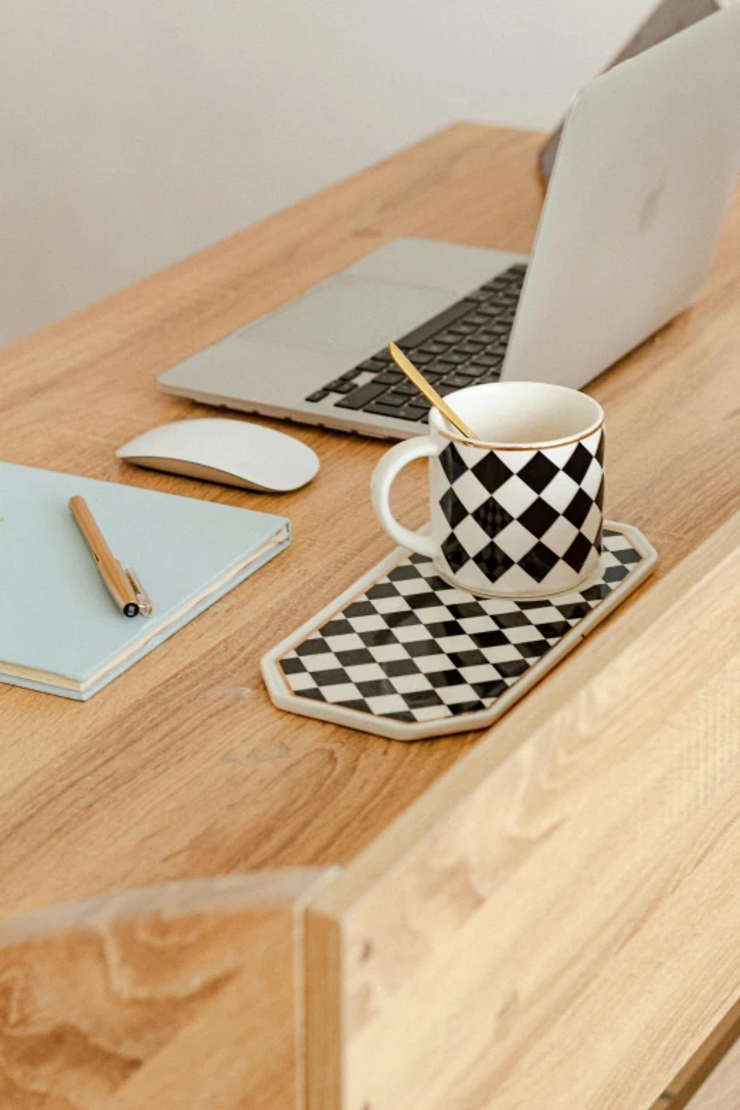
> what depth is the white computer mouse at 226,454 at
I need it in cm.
About 116.9 cm.
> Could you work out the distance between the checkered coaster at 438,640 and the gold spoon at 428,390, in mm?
About 119 mm.
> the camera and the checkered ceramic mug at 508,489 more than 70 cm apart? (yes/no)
Yes.
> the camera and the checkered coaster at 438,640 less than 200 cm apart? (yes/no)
Yes.
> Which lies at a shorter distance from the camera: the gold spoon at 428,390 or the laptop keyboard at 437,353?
The gold spoon.
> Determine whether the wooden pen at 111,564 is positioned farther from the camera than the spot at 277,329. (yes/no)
No.
